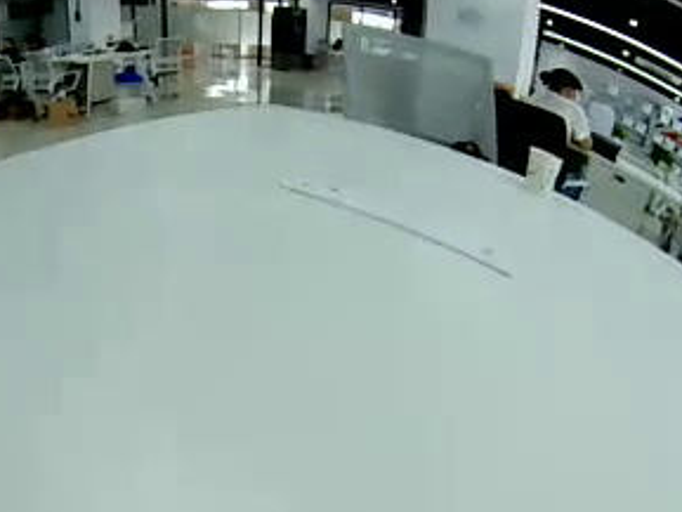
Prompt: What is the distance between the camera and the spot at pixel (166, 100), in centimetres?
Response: Roughly 466.9 centimetres.

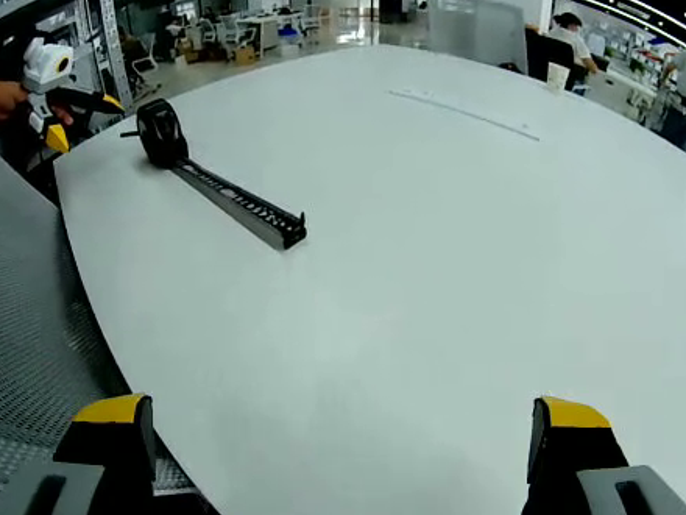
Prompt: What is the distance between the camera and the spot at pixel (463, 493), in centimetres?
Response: Roughly 13.1 centimetres.

